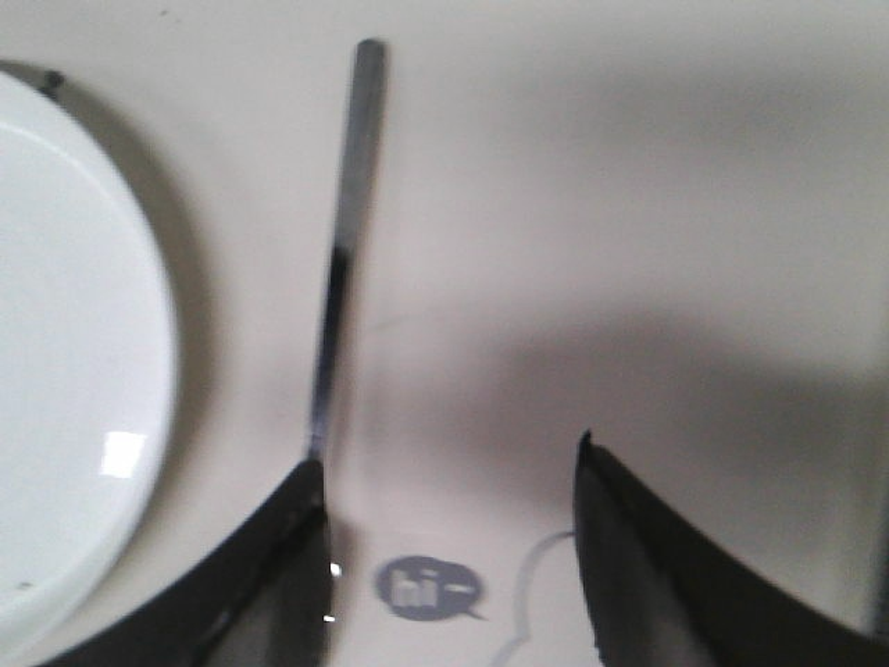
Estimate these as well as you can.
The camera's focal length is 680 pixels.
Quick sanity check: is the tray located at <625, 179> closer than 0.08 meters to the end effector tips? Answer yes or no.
no

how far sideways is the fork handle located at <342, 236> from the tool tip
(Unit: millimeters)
The lateral move that lines the hand up with the fork handle located at <342, 236> is 31 millimeters left.

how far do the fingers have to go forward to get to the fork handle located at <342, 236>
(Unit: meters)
Counting only the direction the gripper points, the fork handle located at <342, 236> is ahead of the jaw tips by 0.091 meters.

